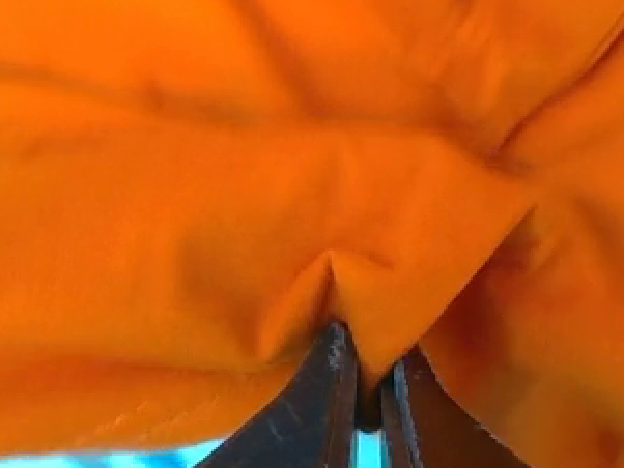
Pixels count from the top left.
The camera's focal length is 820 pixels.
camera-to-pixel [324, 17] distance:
173mm.
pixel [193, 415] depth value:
158mm.
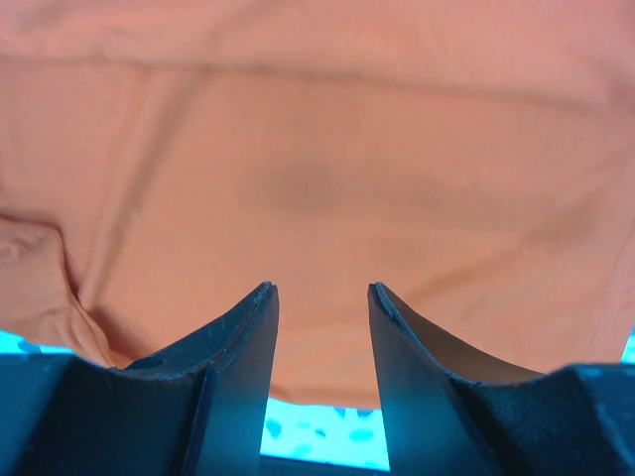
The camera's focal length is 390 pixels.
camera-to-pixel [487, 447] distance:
50mm.
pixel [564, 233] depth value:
213mm.
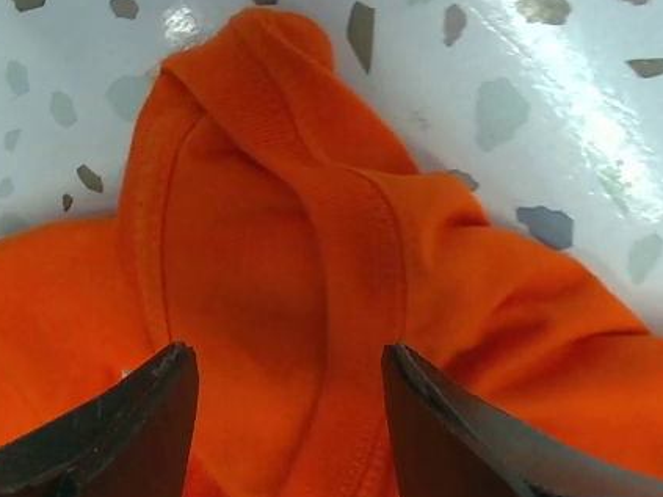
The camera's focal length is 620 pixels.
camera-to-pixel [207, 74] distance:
157mm.
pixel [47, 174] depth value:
196mm.
